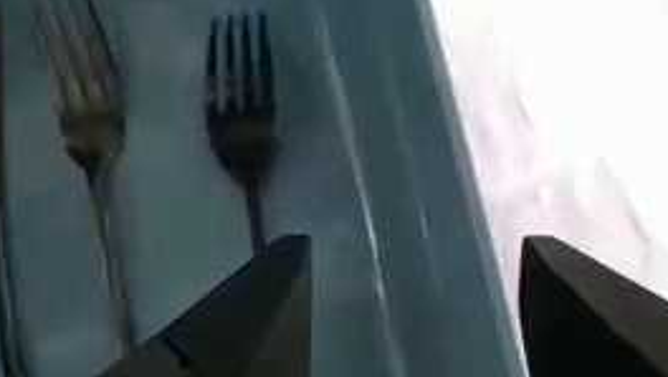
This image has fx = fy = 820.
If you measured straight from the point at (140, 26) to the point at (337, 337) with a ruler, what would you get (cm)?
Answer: 13.2cm or so.
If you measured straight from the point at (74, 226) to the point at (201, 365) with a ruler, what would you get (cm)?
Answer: 23.1cm or so.
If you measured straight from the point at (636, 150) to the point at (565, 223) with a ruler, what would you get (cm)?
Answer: 3.2cm or so.
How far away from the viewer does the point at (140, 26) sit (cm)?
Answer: Maybe 29.5cm.
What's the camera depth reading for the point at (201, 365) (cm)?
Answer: 6.9cm or so.
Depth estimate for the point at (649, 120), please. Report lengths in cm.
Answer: Somewhere near 24.9cm.
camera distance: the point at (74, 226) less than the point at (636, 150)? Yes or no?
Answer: no
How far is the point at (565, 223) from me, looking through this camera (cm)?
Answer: 24.6cm.
